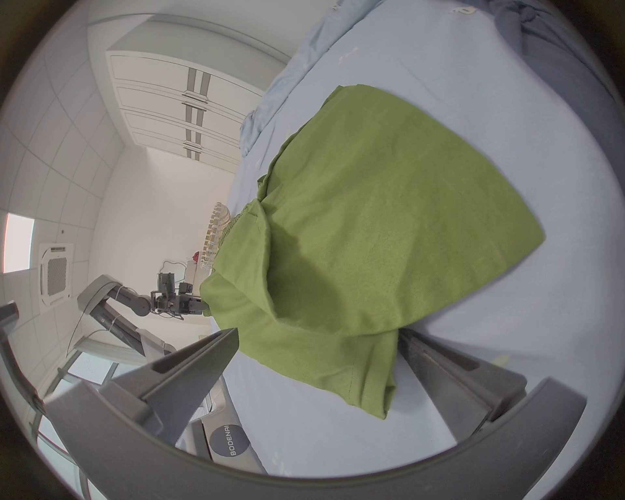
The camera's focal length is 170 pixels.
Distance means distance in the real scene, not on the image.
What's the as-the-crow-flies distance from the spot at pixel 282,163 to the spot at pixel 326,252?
151 mm
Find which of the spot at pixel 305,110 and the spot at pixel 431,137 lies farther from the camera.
the spot at pixel 305,110
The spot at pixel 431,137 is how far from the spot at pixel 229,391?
513 mm
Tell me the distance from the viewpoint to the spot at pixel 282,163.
200 mm
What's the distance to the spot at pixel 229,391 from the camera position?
289 mm
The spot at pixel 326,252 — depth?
112 mm
